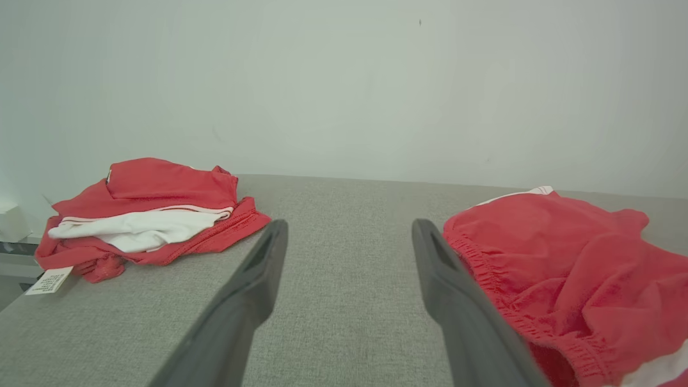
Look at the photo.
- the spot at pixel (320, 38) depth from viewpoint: 60.2 cm.
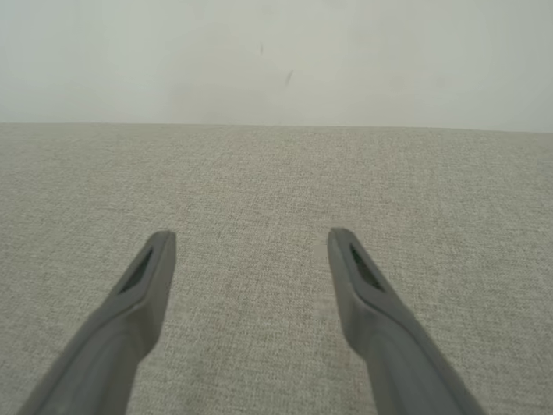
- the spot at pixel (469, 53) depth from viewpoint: 43.5 cm.
